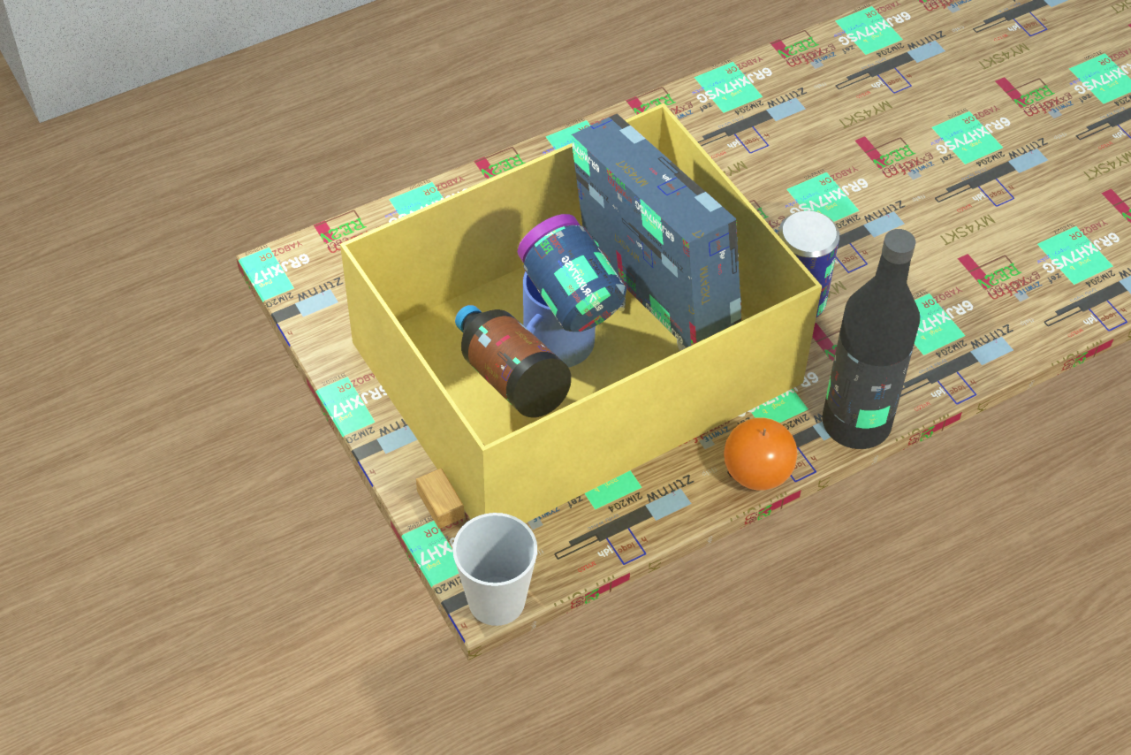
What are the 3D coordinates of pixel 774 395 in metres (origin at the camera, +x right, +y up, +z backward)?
(0.228, -0.020, -2.098)

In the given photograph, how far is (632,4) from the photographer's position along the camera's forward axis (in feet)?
12.26

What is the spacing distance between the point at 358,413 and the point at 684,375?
0.37 meters

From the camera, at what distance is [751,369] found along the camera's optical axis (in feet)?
6.64

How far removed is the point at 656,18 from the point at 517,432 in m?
2.01

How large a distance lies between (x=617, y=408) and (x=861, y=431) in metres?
0.28

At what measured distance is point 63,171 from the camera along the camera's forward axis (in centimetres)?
346.5

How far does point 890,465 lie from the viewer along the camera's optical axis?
3115mm

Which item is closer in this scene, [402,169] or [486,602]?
[486,602]

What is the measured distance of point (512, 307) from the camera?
7.109ft

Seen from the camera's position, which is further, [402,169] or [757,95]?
[402,169]

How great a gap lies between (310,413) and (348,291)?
44.55 inches

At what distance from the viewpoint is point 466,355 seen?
6.612ft

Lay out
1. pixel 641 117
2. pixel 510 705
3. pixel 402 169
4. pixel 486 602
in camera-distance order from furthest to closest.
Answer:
pixel 402 169 → pixel 510 705 → pixel 641 117 → pixel 486 602

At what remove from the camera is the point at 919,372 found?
2.12 metres

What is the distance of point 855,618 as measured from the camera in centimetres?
294.9

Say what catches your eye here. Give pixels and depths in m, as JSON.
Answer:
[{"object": "bottle", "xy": [873, 351], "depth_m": 1.924}, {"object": "block", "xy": [440, 498], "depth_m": 1.990}]

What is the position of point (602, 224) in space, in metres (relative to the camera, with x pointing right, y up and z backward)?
(0.040, 0.165, -2.077)
